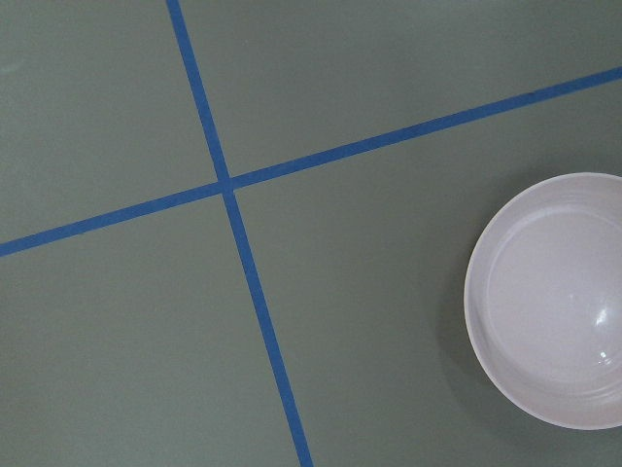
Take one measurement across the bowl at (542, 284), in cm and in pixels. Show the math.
Physical size ≈ 18.8 cm
Edge pixels: (543, 182), (543, 419)
Size in the image = 419 − 182 = 237 px
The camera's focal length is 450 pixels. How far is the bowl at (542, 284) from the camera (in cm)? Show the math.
Depth = focal length × physical size / size in the image = 450 × 18.8 / 237 = 35.7 cm
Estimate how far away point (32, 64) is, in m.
0.378
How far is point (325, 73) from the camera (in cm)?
38.2
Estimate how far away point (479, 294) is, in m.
0.374
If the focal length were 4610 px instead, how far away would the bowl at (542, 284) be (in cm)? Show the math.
Depth = focal length × physical size / size in the image = 4610 × 18.8 / 237 = 365.7 cm
